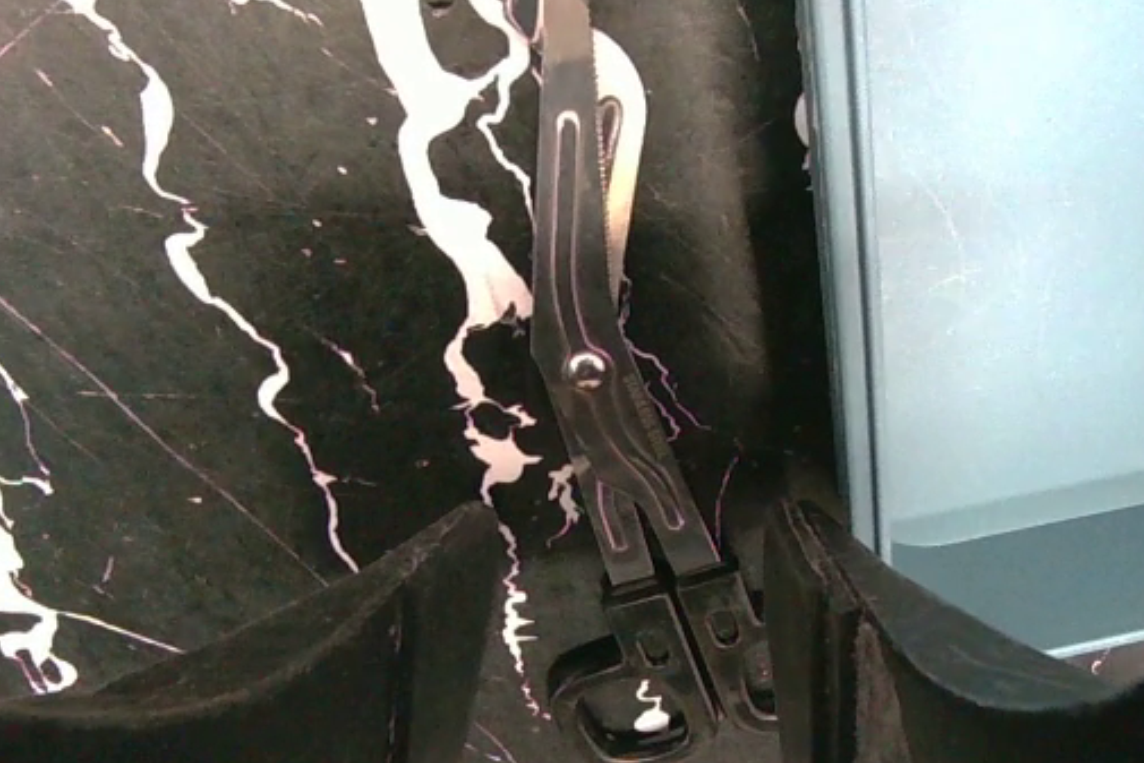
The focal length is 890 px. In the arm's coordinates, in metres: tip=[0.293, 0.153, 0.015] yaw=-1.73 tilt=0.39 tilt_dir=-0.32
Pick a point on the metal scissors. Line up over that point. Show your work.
Metal scissors: at (687, 635)
Where the gripper would land: (627, 510)
Gap right in the picture ≈ 0.011 m
Gap up in the picture ≈ -0.031 m
Picture right, in the arm's axes = (cos(yaw), sin(yaw)) = (cos(-1.73), sin(-1.73)) = (-0.159, -0.987)
Picture up, in the arm's axes = (-sin(yaw), cos(yaw)) = (0.987, -0.159)
Move = gap right × picture right + gap up × picture up = 0.011 × (-0.159, -0.987) + (-0.031) × (0.987, -0.159) = (-0.032, -0.006) m
Target = tip + move = (0.293, 0.153) + (-0.032, -0.006) = (0.261, 0.147) m
Length of the move = √((-0.032)² + (-0.006)²) = 0.033 m
Lined up to begin with (within 0.02 m)? 0.033 ≥ 0.02, so no
